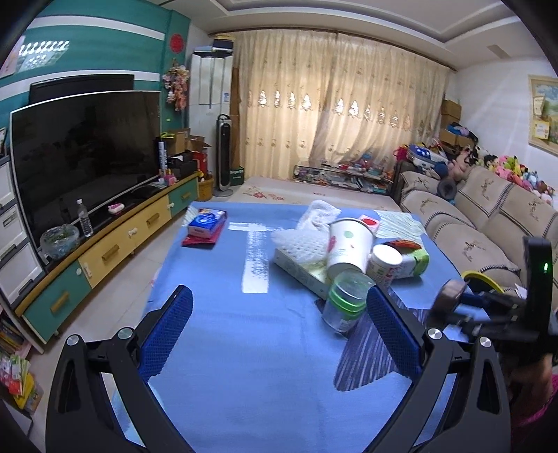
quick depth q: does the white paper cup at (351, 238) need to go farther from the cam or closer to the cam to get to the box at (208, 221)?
farther
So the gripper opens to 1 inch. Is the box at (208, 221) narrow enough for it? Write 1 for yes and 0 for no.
0
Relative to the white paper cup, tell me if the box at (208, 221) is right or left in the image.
left
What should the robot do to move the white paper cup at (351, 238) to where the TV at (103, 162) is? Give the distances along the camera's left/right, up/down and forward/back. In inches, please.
54.6 inches to the left, 19.9 inches up, 33.7 inches forward
